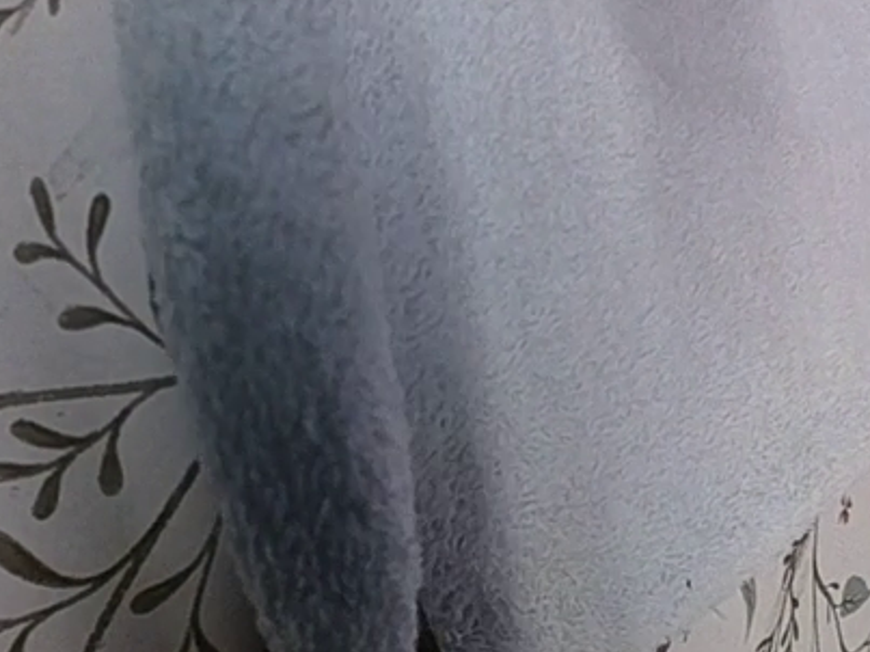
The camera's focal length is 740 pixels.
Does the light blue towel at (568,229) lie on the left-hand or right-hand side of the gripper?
Right

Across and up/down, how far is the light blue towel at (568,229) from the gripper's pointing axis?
3.6 cm to the right / 3.7 cm up

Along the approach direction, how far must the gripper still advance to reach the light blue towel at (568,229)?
4.9 cm

